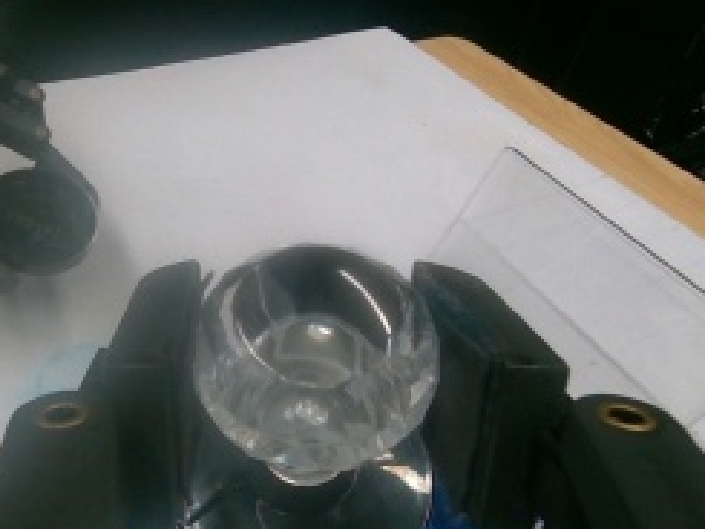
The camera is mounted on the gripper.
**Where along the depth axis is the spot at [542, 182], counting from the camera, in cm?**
About 30.3 centimetres

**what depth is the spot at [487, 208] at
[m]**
About 0.321 metres

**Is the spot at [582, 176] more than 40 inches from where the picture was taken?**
No

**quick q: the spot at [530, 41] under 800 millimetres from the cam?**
No

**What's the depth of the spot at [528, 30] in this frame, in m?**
About 1.489 metres

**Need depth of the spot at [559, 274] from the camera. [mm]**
About 299 millimetres

